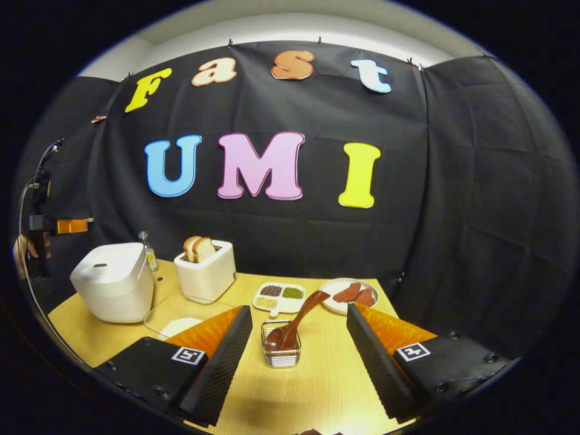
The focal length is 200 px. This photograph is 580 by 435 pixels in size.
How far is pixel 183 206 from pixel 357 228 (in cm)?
77.2

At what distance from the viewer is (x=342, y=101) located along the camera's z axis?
26.93 inches

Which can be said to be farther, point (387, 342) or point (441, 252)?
point (441, 252)

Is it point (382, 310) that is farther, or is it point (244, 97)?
point (244, 97)

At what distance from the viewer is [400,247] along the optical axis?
2.678 ft

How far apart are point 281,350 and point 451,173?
951mm

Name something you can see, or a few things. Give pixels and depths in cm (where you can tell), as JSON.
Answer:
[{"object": "wire-mesh chopstick holder", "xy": [281, 356]}, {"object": "small clear bottle", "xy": [148, 249]}, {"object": "dark brown wooden spoon", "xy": [296, 323], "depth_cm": 31.5}, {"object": "cooker", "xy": [112, 289]}, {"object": "white toaster", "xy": [205, 275], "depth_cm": 49.7}]

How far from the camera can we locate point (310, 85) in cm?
66.6

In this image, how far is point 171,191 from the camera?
2.434ft

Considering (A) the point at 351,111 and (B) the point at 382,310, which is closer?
(B) the point at 382,310

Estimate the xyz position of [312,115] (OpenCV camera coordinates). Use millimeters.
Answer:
(87, -484, 696)

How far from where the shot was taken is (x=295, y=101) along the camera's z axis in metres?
0.68

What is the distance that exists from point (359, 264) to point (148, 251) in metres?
0.93

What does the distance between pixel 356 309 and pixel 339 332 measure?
389 millimetres

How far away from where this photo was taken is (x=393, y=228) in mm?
796

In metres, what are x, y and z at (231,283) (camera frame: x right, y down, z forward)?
(-0.212, 0.268, 0.637)

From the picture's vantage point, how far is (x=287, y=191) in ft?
2.49

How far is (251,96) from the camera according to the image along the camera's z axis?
0.67m
